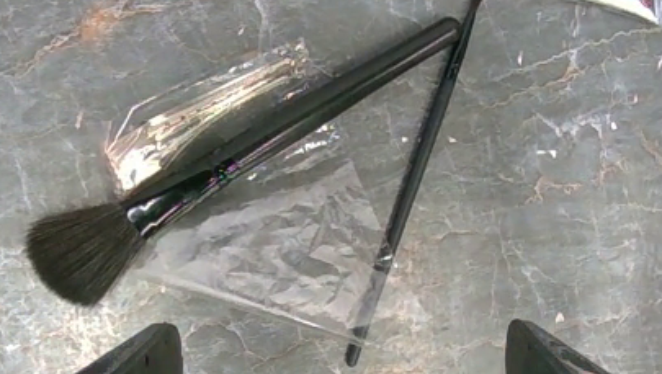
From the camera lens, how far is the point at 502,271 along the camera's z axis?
0.31m

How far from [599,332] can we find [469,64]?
0.448 feet

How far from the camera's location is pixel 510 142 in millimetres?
307

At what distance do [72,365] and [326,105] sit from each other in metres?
0.14

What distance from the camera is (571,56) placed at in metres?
0.31

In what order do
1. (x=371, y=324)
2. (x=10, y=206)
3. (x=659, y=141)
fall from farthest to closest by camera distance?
(x=659, y=141) → (x=371, y=324) → (x=10, y=206)

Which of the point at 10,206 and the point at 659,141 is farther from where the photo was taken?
the point at 659,141

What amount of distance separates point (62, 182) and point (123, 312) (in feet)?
0.18

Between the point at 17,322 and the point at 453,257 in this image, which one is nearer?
the point at 17,322

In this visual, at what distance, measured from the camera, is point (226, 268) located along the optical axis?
0.29m

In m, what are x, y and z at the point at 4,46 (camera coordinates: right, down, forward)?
(-0.121, -0.052, 0.270)

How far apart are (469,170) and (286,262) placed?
3.45 inches

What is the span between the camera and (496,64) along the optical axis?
304 mm

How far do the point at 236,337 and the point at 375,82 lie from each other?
0.12 meters

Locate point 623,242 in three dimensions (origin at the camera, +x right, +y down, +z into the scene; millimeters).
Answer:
(134, 26, 319)

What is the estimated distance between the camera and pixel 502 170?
30.7cm

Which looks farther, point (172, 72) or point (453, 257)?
point (453, 257)

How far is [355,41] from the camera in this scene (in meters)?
0.29

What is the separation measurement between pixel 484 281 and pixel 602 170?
0.07m

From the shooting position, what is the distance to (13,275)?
0.27 meters

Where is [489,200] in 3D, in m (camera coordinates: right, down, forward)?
(0.069, 0.006, 0.307)

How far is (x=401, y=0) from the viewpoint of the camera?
29.6 cm

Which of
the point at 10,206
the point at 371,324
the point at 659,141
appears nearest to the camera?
the point at 10,206
